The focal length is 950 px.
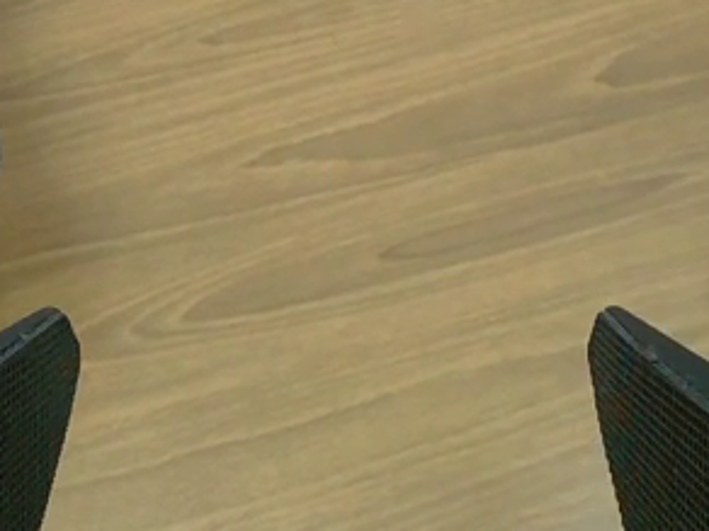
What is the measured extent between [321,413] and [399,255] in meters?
0.085

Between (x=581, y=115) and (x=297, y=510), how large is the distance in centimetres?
24.5

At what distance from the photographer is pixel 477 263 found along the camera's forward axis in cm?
44.5

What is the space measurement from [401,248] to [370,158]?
0.056 metres

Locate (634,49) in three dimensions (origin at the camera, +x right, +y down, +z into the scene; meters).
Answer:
(0.152, -0.117, 0.507)

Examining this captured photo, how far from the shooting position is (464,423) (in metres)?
0.405

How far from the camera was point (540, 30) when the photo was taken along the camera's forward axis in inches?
20.41

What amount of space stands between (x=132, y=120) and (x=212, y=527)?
0.223 m

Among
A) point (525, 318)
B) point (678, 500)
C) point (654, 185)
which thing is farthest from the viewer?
point (654, 185)

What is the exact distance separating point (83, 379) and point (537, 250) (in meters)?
0.215

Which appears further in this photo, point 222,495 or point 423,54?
point 423,54

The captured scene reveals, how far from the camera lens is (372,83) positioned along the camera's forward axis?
0.505m

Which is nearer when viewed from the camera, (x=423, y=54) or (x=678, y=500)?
(x=678, y=500)

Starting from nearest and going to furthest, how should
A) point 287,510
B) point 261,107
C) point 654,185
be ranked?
1. point 287,510
2. point 654,185
3. point 261,107

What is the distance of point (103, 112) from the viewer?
19.94 inches

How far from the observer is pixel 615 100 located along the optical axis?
490mm

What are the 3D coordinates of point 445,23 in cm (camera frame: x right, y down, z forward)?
(5.1, -13.6, 52.6)

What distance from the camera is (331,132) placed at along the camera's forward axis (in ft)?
1.608

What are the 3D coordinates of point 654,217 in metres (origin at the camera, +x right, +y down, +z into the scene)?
(0.144, -0.023, 0.452)

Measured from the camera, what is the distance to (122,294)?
17.65 inches

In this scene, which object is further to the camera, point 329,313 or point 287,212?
point 287,212

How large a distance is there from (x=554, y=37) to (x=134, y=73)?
0.232 m

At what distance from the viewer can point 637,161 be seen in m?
0.470
